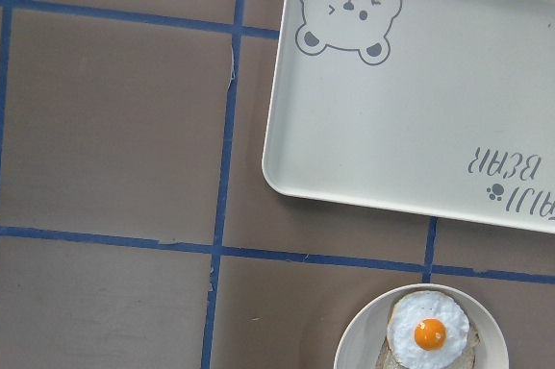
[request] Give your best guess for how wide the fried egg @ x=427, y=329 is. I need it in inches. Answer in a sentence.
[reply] The fried egg @ x=427, y=329 has a width of 3.5 inches.
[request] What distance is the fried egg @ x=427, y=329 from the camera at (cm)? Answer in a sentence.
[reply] Looking through the camera, the fried egg @ x=427, y=329 is about 47.8 centimeters away.
